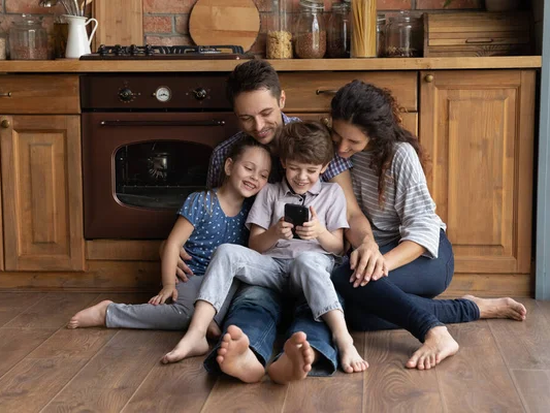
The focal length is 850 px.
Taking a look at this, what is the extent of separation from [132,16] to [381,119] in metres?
1.47

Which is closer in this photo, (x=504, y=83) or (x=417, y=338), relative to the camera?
(x=417, y=338)

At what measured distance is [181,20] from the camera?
141 inches

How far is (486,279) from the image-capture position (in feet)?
10.2

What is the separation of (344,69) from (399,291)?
0.92 metres

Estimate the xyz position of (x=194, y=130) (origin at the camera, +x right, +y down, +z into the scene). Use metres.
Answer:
(-0.29, -0.28, 3.08)

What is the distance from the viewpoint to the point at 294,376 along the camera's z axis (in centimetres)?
210

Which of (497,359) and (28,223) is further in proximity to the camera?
(28,223)

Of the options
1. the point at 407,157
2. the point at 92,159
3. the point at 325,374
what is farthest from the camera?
the point at 92,159

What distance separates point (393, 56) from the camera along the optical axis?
3.30 m

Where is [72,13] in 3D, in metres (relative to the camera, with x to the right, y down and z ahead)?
(-0.81, -0.77, 3.42)

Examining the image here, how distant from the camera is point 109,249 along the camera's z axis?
319cm

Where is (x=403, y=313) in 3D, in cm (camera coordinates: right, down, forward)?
(37, 30, 241)

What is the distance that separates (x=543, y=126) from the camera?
2.97 metres

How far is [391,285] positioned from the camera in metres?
2.45

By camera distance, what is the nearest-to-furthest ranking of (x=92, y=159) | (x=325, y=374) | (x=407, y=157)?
1. (x=325, y=374)
2. (x=407, y=157)
3. (x=92, y=159)

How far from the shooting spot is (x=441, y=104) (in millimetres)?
3024

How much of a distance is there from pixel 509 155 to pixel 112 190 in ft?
4.75

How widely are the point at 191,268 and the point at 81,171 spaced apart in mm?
632

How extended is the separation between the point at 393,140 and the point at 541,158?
2.15 feet

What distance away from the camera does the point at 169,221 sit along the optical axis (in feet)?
10.3

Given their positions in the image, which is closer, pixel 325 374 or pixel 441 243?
pixel 325 374

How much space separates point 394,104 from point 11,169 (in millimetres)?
1463
